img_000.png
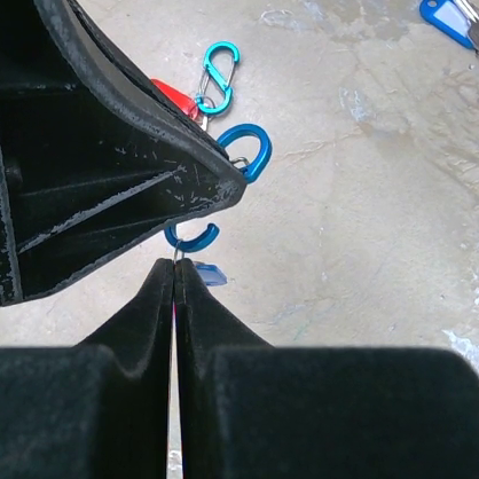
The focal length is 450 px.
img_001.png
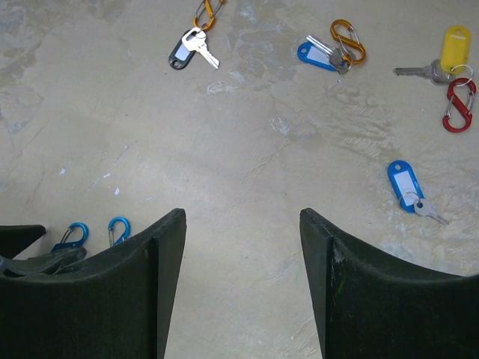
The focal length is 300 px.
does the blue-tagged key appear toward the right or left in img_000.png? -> right
